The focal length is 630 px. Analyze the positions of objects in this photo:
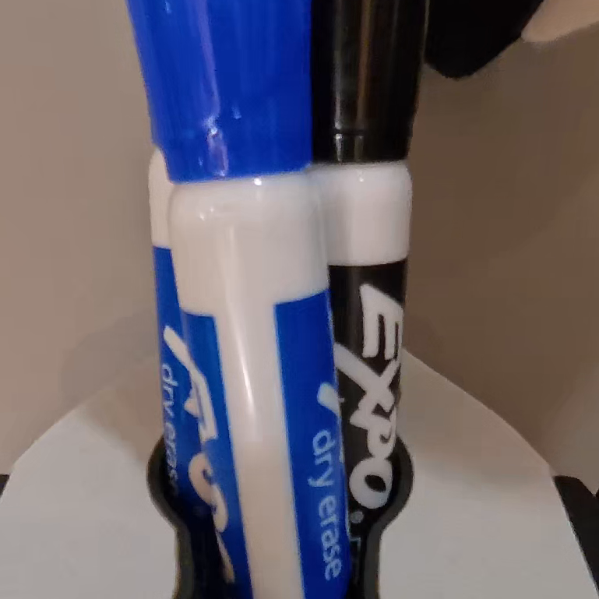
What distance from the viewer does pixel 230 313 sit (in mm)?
66

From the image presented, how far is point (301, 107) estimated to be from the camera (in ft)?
0.22

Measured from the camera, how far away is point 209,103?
0.06 m

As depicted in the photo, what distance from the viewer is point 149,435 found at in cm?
9.9

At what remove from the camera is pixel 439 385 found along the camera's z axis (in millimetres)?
115
